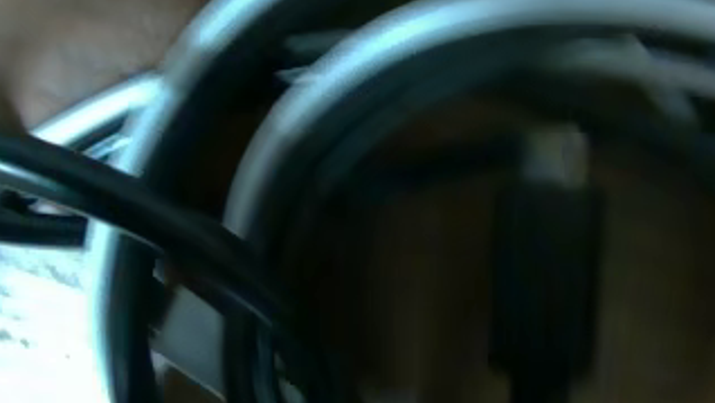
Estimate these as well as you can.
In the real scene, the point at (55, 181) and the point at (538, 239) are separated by 5.1 centimeters, point to point.
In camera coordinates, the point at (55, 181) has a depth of 6.8 centimeters.
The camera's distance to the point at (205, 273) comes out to 7.4 centimeters.
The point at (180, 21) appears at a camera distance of 9.0 centimeters.
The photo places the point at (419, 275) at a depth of 9.6 centimeters.
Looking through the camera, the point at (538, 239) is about 8.2 centimeters away.
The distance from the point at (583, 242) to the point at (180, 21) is 5.4 centimeters.
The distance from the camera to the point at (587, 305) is 8.3 centimeters.
